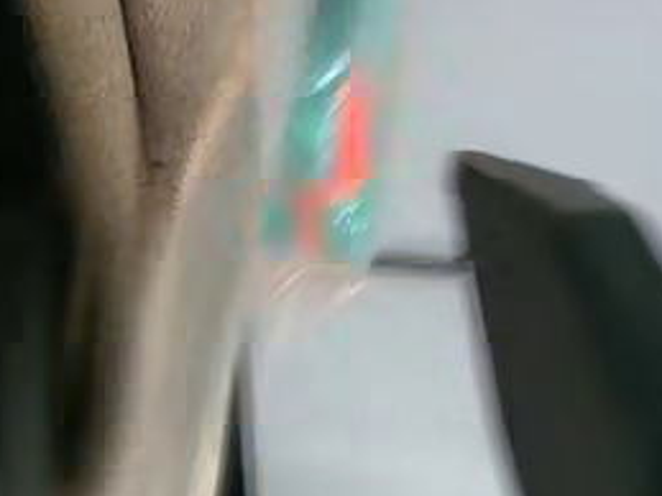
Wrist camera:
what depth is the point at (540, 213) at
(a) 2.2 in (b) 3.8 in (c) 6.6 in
b

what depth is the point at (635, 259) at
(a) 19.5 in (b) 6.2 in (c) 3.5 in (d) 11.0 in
c

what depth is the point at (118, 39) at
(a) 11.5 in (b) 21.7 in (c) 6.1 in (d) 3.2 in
d

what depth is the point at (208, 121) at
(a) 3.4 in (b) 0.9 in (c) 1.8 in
a

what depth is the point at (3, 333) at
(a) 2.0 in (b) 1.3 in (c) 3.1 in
c

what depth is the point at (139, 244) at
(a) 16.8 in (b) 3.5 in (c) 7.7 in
b

